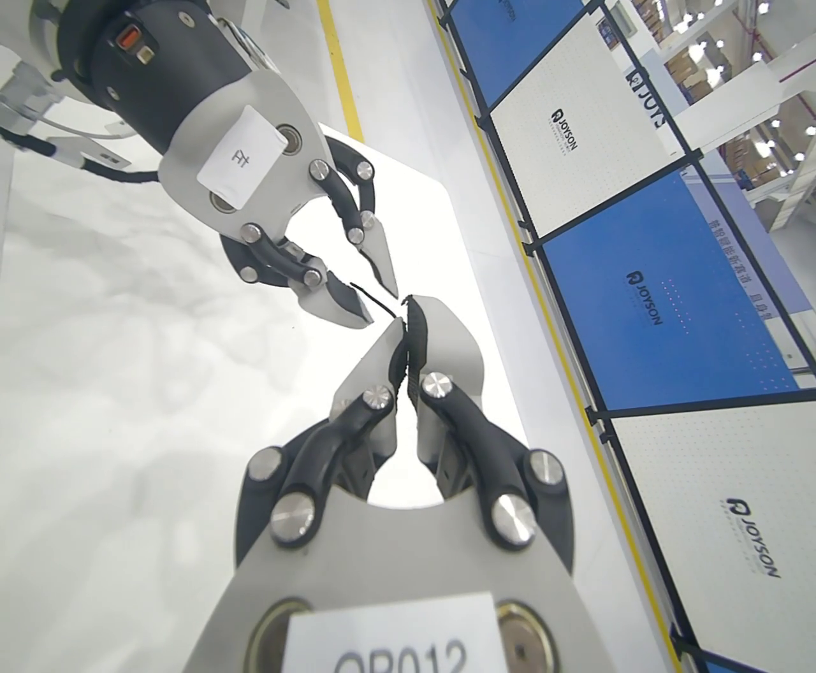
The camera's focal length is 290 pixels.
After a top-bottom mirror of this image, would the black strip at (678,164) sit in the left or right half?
right

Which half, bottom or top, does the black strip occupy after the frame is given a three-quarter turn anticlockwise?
bottom

